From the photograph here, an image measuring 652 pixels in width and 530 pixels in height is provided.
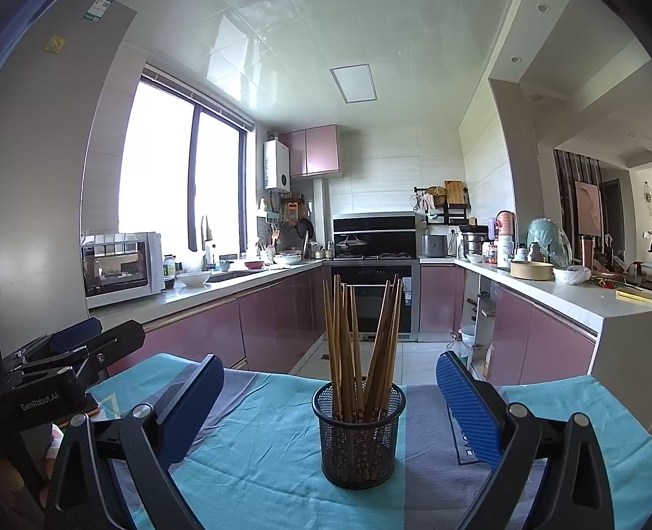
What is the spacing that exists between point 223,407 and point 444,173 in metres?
2.79

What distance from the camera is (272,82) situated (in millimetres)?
1669

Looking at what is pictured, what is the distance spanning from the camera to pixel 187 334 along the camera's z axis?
787 millimetres

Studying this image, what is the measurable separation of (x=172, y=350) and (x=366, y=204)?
2.37 meters

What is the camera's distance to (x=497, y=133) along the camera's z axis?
1381 mm

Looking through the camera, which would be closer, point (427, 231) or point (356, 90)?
point (356, 90)

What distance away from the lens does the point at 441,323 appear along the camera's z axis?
2.11 meters

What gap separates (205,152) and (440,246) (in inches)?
82.45

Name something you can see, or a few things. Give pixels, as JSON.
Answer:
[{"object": "black mesh holder", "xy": [358, 437]}]

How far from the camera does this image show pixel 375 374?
241 millimetres

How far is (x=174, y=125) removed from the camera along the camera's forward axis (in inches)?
54.82

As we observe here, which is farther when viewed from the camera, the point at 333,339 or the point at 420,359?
the point at 420,359

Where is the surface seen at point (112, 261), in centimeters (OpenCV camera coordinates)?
(-71.0, -2.9, 66.0)

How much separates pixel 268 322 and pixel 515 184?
1.75 m

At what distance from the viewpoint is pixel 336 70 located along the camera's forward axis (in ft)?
5.13

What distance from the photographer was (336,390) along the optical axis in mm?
232

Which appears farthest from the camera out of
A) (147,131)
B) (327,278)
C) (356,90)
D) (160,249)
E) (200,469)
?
(327,278)

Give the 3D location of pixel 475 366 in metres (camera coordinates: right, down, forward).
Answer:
(0.971, 0.641, 1.413)
